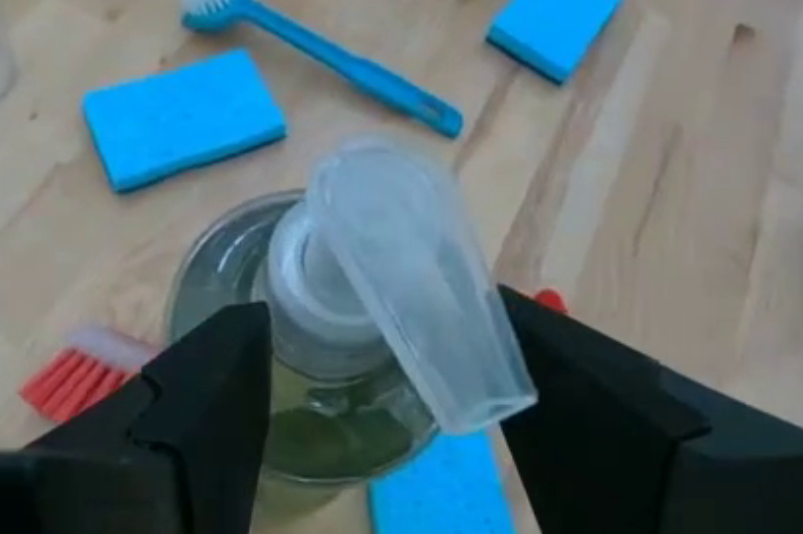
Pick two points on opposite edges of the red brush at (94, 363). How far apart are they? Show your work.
True span ≈ 4.9 cm
Edge pixels: (43, 415), (123, 334)
Apparent span = √((123 − 43)² + (415 − 334)²) = 114 px
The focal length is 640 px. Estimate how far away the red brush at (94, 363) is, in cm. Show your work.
Distance from the camera = focal length × true span ÷ apparent span = 640 × 4.9 ÷ 114 = 27.5 cm
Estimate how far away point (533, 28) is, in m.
0.44
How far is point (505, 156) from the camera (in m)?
0.40
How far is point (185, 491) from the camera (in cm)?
6.1
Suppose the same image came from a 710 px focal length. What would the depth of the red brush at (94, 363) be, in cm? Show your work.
Distance from the camera = focal length × true span ÷ apparent span = 710 × 4.9 ÷ 114 = 30.5 cm
